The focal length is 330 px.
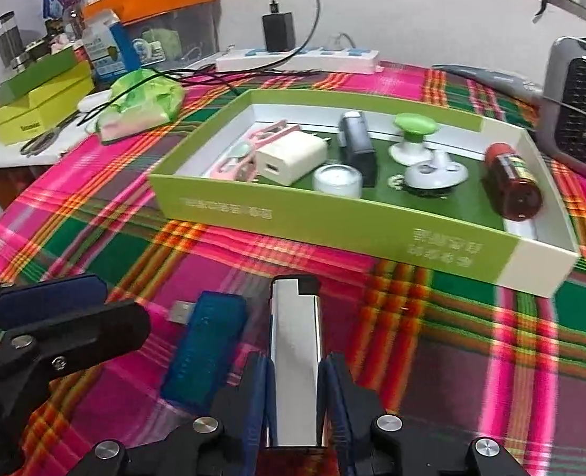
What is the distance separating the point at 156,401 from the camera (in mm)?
116

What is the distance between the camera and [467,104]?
334 mm

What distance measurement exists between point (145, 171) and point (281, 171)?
132 millimetres

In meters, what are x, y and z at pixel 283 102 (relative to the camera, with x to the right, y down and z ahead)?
(-0.008, -0.121, 0.272)

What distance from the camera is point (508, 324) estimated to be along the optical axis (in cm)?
12.7

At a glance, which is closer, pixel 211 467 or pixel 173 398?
pixel 211 467

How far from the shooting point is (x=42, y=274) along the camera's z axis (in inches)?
7.15

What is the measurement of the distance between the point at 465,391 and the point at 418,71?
47.9cm

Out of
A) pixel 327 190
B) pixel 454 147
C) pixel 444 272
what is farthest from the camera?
pixel 454 147

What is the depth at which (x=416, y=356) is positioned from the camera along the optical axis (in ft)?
0.404

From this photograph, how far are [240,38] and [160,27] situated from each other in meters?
0.204

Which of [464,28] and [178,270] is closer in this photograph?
[178,270]

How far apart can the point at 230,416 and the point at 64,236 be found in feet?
0.702

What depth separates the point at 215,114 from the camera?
0.771ft

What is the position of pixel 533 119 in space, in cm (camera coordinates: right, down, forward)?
(31.1, -16.8, 31.9)

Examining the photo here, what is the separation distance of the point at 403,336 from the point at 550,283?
3.41 inches

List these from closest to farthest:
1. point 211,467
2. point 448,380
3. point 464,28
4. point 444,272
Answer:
point 211,467, point 448,380, point 444,272, point 464,28

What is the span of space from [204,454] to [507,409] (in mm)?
118

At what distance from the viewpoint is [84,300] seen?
121mm

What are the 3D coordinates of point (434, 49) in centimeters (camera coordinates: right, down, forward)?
(27.7, -38.6, 52.6)

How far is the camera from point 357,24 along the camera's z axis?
0.556 meters

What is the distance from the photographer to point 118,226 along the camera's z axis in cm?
20.5

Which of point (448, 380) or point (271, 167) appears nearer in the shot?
point (448, 380)
